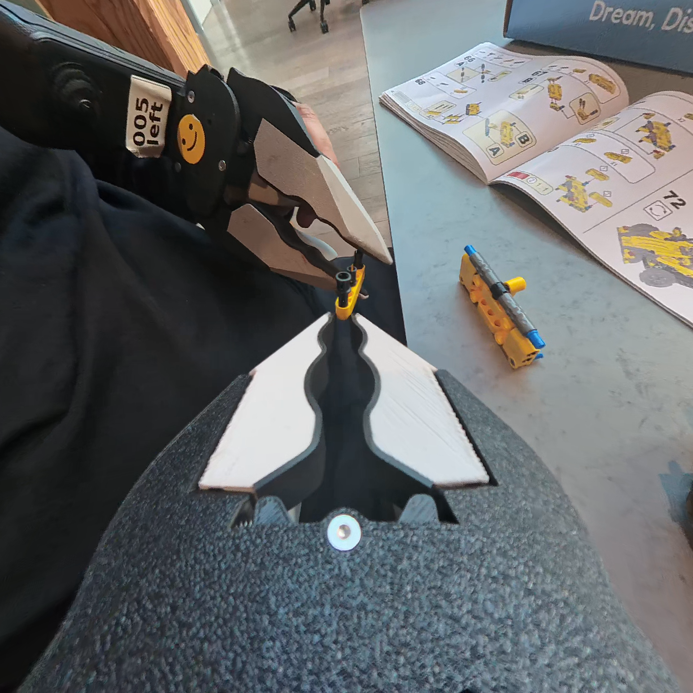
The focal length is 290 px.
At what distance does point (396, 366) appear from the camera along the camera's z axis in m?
0.099

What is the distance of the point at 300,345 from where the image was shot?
0.359ft

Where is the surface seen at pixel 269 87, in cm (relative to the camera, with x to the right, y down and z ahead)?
(-4.0, -13.3, 14.9)

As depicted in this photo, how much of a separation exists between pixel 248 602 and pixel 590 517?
153 mm

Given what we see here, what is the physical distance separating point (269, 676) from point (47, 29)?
210mm

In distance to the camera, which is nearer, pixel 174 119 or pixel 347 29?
pixel 174 119

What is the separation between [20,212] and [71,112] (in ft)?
0.264

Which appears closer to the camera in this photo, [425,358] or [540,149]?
[425,358]

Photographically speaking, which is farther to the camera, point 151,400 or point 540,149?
point 540,149

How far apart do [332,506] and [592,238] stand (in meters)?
0.226

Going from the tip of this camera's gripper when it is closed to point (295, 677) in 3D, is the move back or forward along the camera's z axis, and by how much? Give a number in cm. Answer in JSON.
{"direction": "back", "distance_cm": 11.6}

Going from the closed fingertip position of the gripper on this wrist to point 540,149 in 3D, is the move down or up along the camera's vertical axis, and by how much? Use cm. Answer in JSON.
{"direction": "up", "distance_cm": 14.0}

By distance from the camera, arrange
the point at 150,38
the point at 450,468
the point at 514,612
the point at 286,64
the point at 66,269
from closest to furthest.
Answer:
the point at 514,612
the point at 450,468
the point at 66,269
the point at 150,38
the point at 286,64

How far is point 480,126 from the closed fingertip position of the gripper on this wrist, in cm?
21.9

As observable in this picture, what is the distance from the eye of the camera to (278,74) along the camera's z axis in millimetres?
2135

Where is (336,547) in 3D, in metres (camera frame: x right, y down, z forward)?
(-0.002, 0.035, 0.050)

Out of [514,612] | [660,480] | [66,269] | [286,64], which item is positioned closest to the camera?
[514,612]

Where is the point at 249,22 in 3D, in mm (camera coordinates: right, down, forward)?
(-940, -3151, 2831)

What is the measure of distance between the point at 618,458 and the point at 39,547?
26.3cm

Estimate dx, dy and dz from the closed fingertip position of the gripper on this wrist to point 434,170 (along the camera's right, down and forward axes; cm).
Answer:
(7.7, -13.9, 10.0)

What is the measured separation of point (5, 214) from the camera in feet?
0.531

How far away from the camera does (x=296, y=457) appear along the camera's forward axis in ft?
0.226

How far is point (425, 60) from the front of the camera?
0.337m

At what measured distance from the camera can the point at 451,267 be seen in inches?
8.02

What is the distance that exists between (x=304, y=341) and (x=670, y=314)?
0.198 metres

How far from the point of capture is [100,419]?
14.0cm

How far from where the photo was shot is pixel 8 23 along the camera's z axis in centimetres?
10.5
